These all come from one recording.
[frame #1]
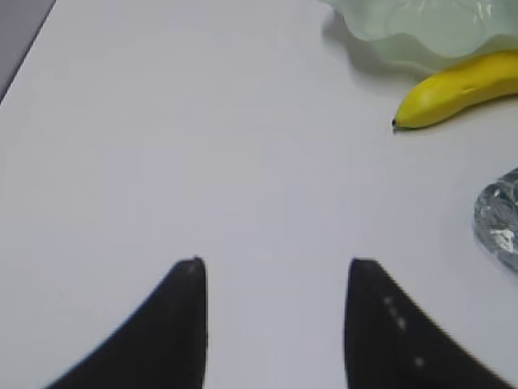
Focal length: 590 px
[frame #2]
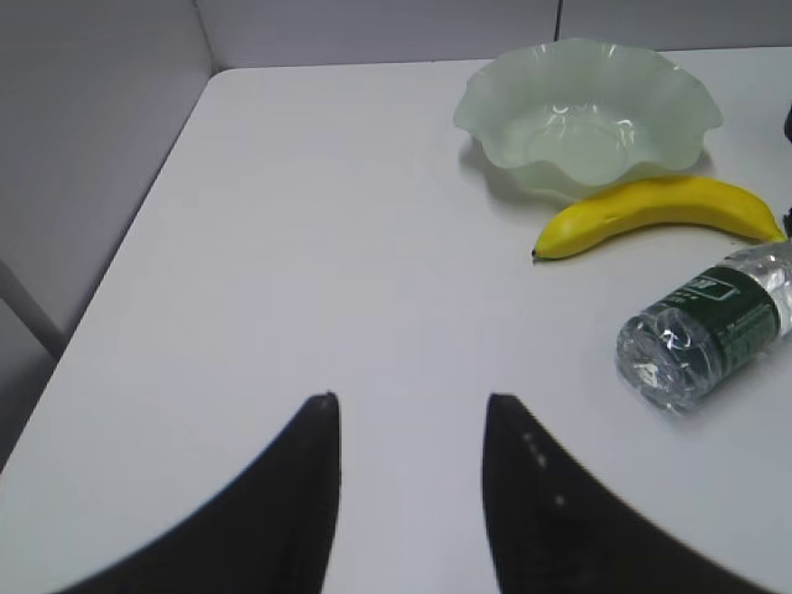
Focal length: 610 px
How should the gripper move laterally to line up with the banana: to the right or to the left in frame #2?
Right.

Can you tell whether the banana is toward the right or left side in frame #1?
Right.

